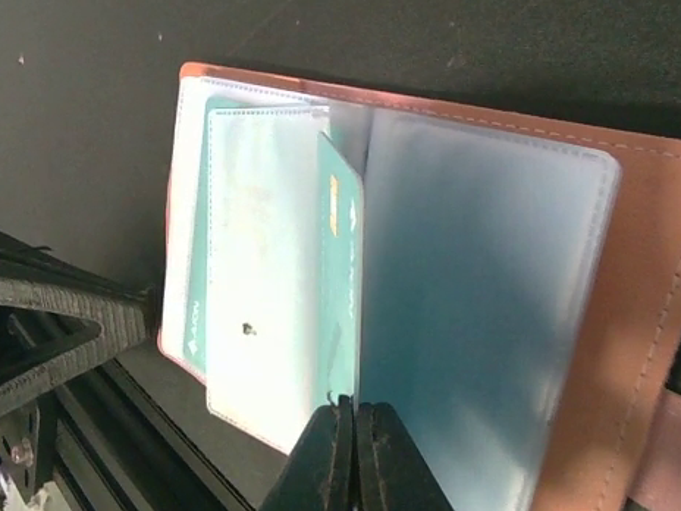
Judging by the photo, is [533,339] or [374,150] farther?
[374,150]

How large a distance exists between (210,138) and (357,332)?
0.306 ft

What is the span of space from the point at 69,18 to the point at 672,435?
287 millimetres

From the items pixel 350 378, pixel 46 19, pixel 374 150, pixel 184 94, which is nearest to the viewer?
pixel 350 378

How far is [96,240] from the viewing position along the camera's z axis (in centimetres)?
25.8

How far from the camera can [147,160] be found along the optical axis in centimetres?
22.0

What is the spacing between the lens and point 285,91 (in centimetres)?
14.4

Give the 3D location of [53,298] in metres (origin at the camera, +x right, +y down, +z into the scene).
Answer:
(-0.095, 0.014, 0.189)

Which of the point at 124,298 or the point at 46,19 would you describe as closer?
the point at 124,298

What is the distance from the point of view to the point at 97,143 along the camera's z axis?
25.2 cm

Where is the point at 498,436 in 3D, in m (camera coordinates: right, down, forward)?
(0.030, 0.034, 0.109)

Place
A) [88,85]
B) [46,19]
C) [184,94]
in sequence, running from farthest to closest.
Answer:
1. [46,19]
2. [88,85]
3. [184,94]

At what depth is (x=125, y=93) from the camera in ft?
0.75

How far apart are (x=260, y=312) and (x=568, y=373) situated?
8.2 cm

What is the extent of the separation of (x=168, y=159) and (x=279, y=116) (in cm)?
8.1

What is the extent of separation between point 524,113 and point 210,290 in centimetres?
10.4

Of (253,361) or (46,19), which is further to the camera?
(46,19)

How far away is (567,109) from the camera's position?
0.349 feet

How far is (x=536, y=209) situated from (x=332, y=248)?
4.2 centimetres

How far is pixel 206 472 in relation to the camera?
0.676 ft

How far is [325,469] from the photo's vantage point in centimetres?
7.0

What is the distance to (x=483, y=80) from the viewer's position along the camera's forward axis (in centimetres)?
11.8

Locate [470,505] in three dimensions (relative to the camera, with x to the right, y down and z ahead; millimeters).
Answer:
(26, 50, 115)
